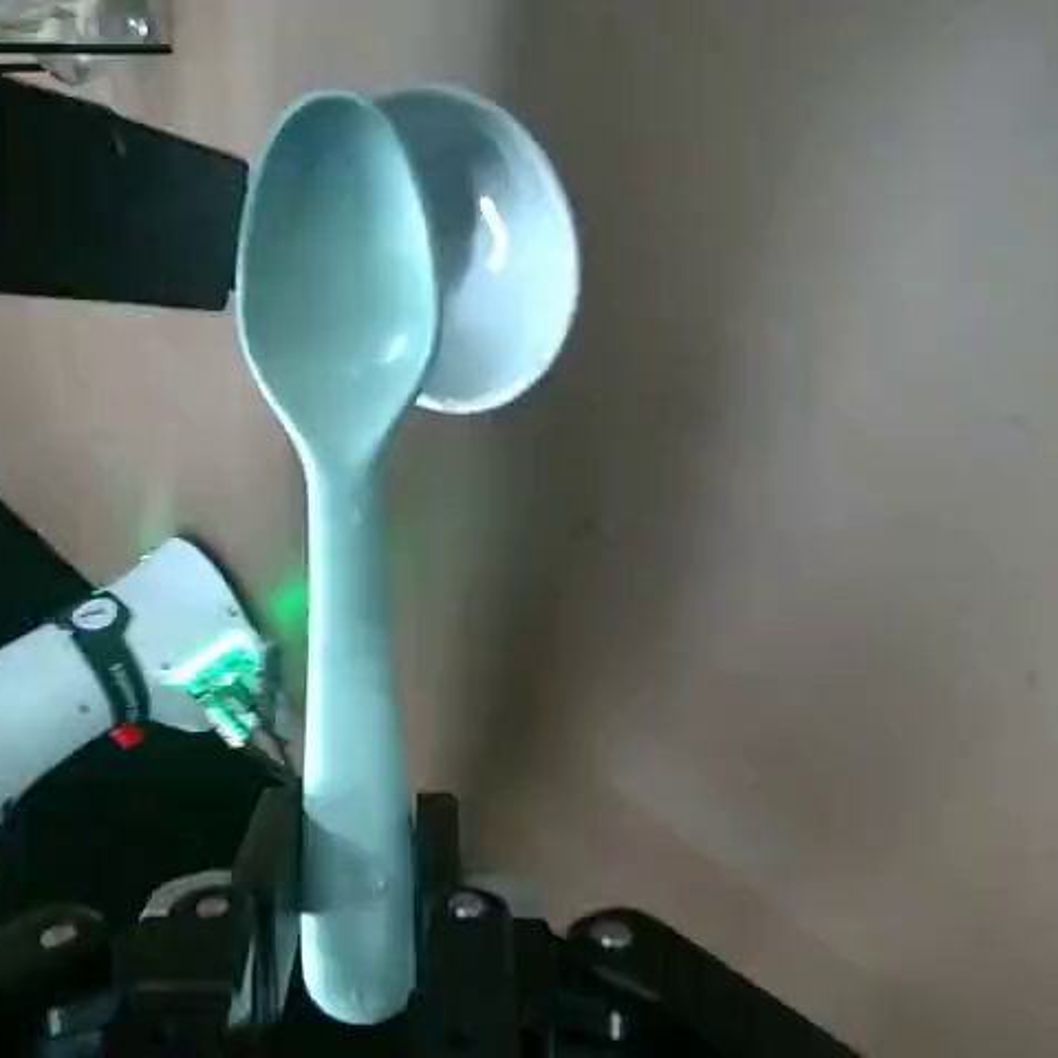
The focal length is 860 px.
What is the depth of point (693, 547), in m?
0.41
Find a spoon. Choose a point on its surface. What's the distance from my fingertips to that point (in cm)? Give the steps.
Where the fingertips would meet: pixel (363, 831), depth ≈ 15.6 cm
Spoon: pixel (336, 274), depth ≈ 14.8 cm
Ahead = object depth - fingertip depth = 14.8 - 15.6 = -0.8 cm
Right of the fingertips ≈ -0.4 cm
Down from the fingertips ≈ -9.9 cm
Total distance = √(ahead² + right² + down²) = √((-0.8)² + (-0.4)² + (-9.9)²) = 9.9 cm
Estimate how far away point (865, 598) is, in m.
0.36
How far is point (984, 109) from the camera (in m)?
0.26
